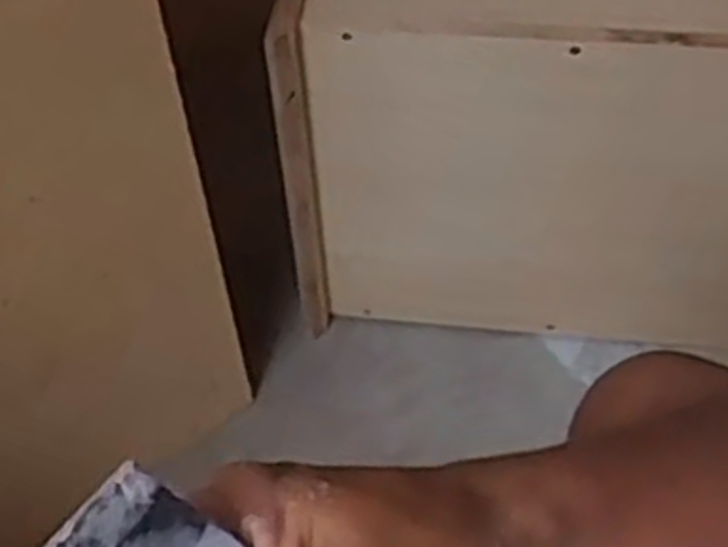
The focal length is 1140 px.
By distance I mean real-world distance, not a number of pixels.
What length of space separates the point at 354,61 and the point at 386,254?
0.238m

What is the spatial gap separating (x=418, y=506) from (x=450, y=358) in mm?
758

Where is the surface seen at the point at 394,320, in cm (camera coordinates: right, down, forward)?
(3.0, 4.7, 111.9)

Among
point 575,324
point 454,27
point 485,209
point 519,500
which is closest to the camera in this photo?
point 519,500

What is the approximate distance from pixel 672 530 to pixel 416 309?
73.4cm

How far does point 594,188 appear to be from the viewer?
0.957 metres

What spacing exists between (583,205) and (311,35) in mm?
284

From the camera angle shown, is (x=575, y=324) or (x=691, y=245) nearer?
(x=691, y=245)

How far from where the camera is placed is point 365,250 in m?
1.051

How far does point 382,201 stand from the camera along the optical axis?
100.1cm

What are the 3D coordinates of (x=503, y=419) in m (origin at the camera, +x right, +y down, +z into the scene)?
(0.129, 0.135, 1.051)

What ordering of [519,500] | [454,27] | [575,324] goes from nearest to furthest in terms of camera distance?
[519,500] → [454,27] → [575,324]

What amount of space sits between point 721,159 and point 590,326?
0.235 m

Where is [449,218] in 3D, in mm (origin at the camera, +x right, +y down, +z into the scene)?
(75, -48, 1007)

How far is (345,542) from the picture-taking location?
0.326m

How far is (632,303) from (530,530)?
73.3 cm

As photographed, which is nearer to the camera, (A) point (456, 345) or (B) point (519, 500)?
(B) point (519, 500)

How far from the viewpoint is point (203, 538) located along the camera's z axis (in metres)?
0.317

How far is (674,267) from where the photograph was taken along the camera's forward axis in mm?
1016

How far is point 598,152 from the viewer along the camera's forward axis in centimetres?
92.5

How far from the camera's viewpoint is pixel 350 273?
1076 mm

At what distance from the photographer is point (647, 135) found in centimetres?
90.0
